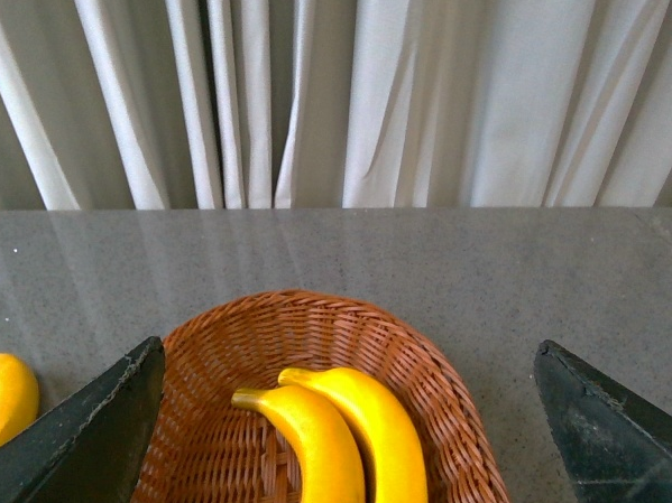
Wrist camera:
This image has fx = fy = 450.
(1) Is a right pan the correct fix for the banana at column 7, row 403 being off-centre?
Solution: no
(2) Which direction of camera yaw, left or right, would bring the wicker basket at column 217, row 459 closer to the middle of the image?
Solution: left
